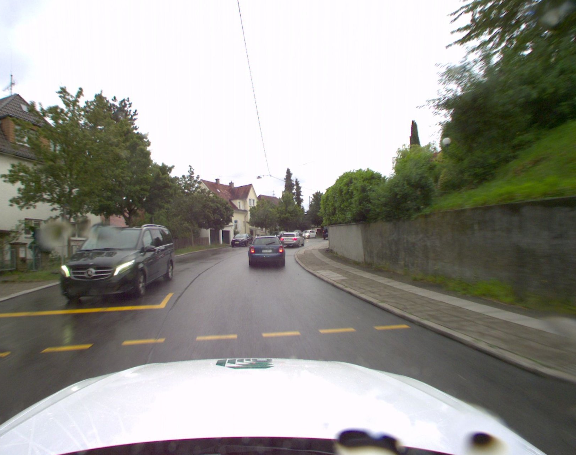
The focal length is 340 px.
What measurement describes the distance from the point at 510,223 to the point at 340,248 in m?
12.0

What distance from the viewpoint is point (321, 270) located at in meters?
13.3

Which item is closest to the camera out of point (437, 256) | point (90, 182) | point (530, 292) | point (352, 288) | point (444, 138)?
point (530, 292)

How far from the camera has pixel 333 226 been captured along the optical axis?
856 inches

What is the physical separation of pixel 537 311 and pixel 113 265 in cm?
830

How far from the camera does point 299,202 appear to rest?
69.5m

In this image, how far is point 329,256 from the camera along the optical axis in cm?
1926

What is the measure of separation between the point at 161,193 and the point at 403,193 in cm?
1450

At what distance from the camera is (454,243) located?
354 inches

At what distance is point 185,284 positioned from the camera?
10.0 meters

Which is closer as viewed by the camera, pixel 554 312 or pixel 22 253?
pixel 554 312

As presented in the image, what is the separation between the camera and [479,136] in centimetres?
1053

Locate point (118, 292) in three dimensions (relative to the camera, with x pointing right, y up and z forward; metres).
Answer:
(-3.92, -1.49, 7.44)

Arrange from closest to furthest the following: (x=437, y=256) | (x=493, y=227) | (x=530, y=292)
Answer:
(x=530, y=292)
(x=493, y=227)
(x=437, y=256)

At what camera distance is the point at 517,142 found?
10.7 m

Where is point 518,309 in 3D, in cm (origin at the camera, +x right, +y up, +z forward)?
(388, -140, 654)

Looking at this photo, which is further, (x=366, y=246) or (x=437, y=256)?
(x=366, y=246)

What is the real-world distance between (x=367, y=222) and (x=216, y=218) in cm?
2457

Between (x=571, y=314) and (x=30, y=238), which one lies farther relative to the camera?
(x=30, y=238)

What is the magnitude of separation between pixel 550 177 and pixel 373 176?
7945 mm

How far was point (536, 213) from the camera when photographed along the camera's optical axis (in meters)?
6.91

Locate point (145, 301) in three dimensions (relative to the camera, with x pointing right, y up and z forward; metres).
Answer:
(-3.55, -1.80, 8.08)

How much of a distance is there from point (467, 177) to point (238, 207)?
156ft
